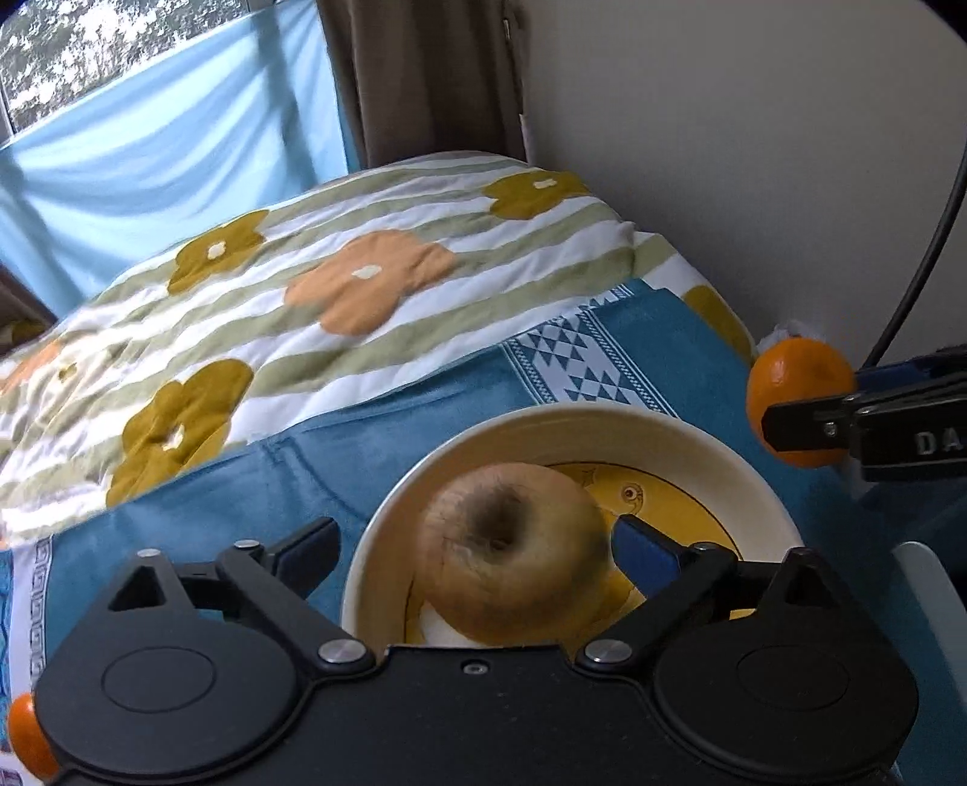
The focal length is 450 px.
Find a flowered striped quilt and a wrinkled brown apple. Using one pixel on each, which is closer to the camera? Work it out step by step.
Flowered striped quilt: pixel (320, 301), depth ≈ 68.9 cm
Wrinkled brown apple: pixel (512, 542), depth ≈ 14.3 cm
Compare the depths: 14.3 < 68.9
Answer: wrinkled brown apple
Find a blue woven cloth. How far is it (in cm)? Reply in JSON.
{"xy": [639, 350], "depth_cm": 28.4}
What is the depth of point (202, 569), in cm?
8.6
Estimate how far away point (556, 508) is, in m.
0.145
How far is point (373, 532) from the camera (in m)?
0.189
